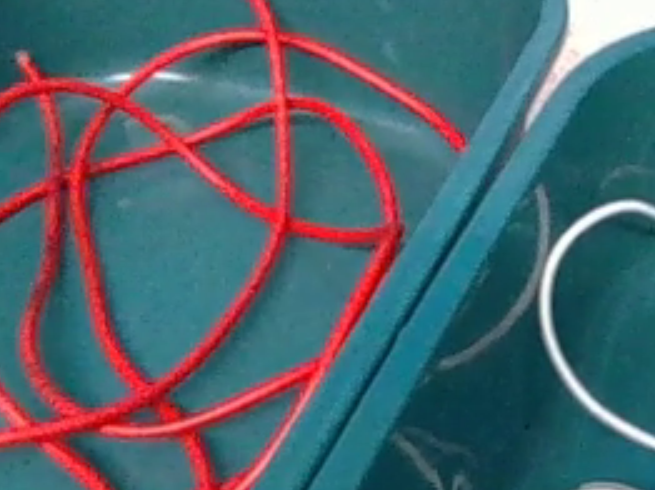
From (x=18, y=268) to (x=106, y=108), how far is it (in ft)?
0.161

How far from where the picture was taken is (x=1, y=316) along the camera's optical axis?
0.774 feet

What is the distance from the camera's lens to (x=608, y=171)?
0.194 meters

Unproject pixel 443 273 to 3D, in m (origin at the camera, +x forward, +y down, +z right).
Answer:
(0.144, 0.004, 0.017)

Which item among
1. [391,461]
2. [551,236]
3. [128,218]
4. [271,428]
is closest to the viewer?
[391,461]

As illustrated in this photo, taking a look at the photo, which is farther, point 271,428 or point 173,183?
point 173,183

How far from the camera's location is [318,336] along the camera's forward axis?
220mm

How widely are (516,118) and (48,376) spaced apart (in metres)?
0.115

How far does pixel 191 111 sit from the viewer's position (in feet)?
0.928

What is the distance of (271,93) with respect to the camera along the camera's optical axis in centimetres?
28.1

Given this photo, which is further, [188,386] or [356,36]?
[356,36]

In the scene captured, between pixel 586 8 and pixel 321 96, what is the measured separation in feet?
0.352

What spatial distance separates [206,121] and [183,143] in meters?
0.014

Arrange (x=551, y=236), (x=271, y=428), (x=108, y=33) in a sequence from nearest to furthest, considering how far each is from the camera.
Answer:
1. (x=551, y=236)
2. (x=271, y=428)
3. (x=108, y=33)

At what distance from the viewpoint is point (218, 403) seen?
20.0 centimetres

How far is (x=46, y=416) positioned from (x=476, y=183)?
0.352ft

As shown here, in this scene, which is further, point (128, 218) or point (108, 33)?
point (108, 33)

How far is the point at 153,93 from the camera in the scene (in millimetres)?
288

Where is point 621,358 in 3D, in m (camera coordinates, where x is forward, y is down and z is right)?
(0.204, 0.025, 0.063)

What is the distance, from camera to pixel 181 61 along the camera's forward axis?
0.947 feet

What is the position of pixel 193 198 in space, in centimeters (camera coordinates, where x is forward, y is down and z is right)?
(26.0, -1.2, -3.3)

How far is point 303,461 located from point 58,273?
13.7cm

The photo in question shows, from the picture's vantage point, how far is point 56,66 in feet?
0.946
